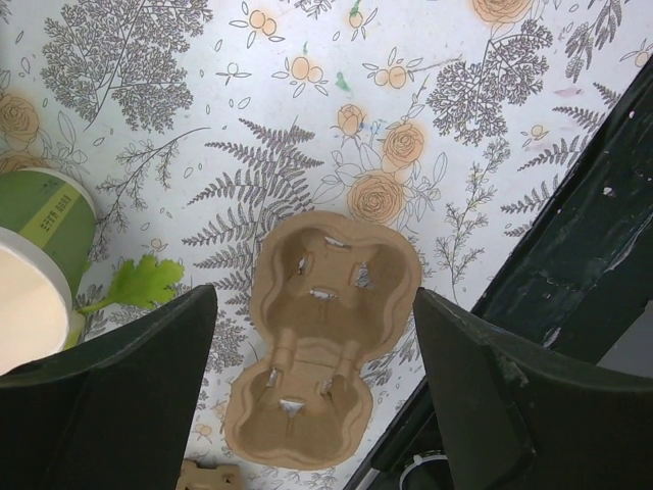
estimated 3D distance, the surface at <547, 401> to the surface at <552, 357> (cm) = 2.3
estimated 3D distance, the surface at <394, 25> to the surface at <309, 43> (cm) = 5.2
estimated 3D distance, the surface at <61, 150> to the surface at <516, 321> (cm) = 35.9
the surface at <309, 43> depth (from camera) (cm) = 24.2
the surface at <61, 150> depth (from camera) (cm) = 26.0
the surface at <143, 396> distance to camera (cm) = 9.0
